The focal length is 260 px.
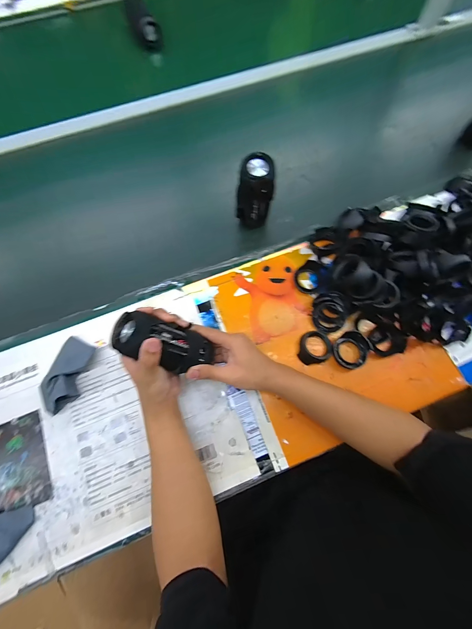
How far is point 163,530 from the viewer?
1.160ft

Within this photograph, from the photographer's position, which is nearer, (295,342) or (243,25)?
(295,342)

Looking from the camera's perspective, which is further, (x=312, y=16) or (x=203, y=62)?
(x=203, y=62)

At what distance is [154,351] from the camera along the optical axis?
0.34 metres

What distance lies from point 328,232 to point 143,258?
641mm

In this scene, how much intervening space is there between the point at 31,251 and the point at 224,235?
61.4 cm

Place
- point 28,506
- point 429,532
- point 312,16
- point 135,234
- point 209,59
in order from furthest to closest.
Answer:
point 209,59 → point 312,16 → point 135,234 → point 28,506 → point 429,532

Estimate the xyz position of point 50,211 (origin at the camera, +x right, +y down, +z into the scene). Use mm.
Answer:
(-501, -279, 701)

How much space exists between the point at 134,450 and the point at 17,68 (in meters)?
1.48

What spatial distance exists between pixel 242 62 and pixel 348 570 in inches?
67.13

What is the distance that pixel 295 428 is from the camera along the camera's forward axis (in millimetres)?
445

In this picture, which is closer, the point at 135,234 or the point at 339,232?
the point at 339,232

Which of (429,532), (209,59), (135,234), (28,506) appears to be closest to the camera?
(429,532)

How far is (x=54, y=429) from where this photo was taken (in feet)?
1.46

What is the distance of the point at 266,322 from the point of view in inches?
19.88

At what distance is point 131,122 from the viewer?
2.626 ft

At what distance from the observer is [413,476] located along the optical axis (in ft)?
1.26

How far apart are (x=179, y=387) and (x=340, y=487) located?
0.33 metres

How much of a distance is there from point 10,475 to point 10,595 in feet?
0.54

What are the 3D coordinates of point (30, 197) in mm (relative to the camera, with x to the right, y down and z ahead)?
(-519, -296, 658)

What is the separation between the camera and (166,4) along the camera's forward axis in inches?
38.35

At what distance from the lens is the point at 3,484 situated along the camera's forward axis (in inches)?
16.57

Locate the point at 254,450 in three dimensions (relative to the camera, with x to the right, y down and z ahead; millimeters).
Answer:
(31, 230, 437)
